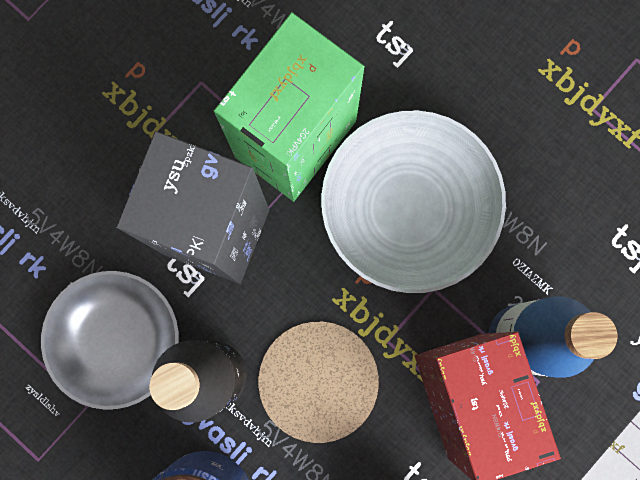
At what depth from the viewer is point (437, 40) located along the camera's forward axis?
894 millimetres

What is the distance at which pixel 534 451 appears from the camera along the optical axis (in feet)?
2.261

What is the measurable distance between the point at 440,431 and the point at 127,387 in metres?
0.272

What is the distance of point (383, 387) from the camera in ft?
2.822

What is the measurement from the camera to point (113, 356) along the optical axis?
86.0 centimetres

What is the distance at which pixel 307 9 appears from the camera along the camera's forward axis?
897 mm

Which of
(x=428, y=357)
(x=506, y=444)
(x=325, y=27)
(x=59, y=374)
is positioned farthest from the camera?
(x=325, y=27)

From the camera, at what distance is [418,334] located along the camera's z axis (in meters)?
0.865

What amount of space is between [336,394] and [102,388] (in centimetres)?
20.3

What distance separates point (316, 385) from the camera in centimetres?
85.7

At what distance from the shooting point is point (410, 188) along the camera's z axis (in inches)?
34.45

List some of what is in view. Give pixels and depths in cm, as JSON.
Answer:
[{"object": "bowl", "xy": [413, 201], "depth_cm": 87.4}]

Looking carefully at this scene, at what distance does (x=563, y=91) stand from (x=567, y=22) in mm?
64

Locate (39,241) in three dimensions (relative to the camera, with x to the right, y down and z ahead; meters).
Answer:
(-0.250, 0.001, 0.875)

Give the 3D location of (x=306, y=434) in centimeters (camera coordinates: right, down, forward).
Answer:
(-1.2, 16.9, 85.2)

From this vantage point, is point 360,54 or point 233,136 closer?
point 233,136

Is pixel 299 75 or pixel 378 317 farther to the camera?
pixel 378 317

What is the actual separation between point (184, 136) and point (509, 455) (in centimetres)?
40.3
